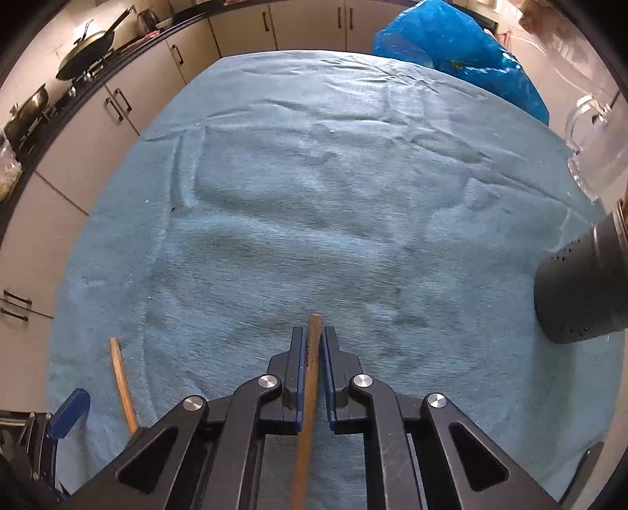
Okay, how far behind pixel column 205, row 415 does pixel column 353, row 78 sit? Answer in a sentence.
That's about 15.4 centimetres.
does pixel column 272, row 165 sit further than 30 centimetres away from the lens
no
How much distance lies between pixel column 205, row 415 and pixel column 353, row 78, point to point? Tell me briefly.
About 32.9 centimetres apart.
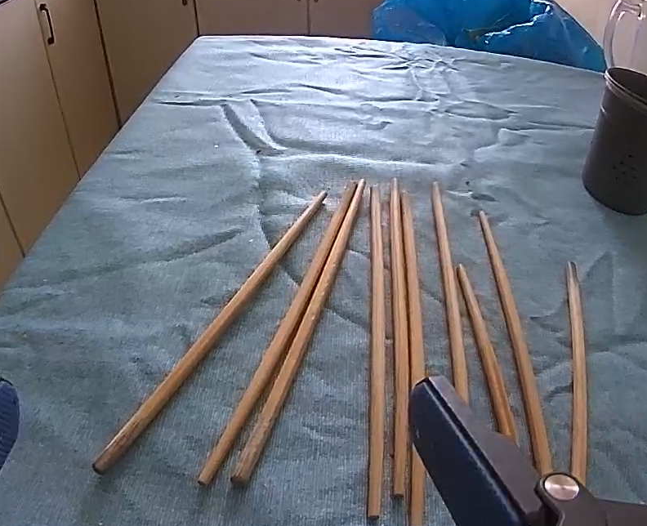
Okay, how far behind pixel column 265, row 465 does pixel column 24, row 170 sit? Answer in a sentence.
That's about 95.9 centimetres.
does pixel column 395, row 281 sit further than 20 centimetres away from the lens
yes
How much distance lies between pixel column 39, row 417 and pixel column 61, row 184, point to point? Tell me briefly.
About 139.5 centimetres apart.
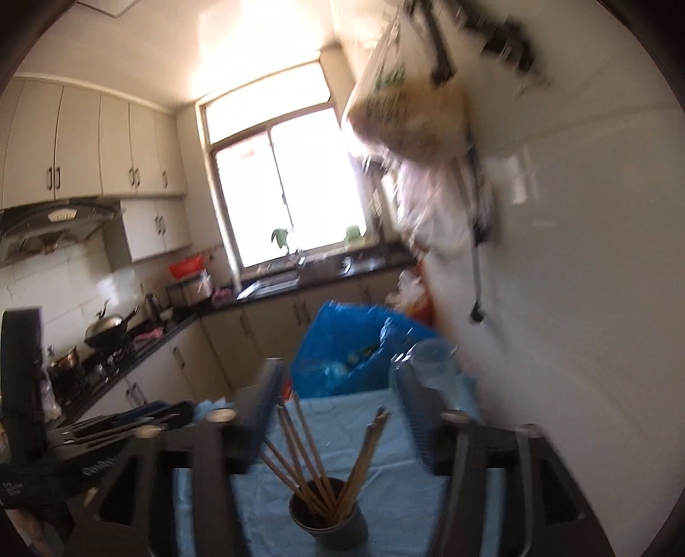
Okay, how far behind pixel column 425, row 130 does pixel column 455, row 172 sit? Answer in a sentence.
That's about 13.0 centimetres.
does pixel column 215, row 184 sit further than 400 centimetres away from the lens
no
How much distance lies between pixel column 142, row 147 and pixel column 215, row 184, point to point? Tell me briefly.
About 77.0 centimetres apart.
